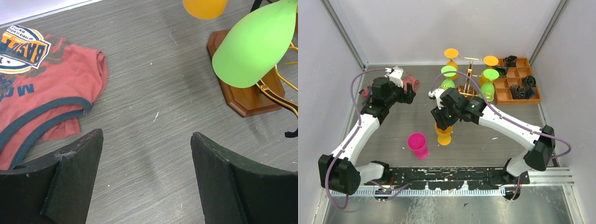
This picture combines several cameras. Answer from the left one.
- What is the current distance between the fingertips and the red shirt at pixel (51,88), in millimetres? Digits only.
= 280
